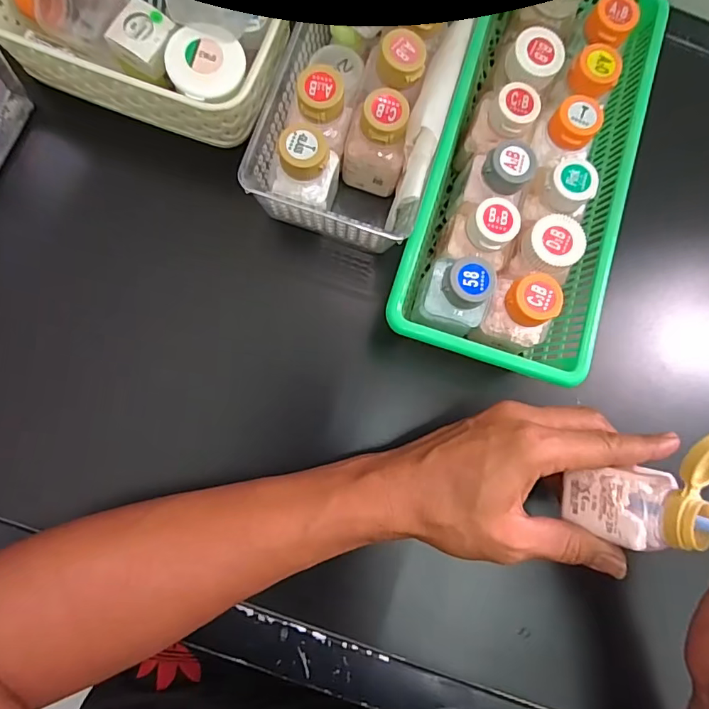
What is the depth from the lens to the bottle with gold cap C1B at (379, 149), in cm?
32.0
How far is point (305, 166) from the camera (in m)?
0.29
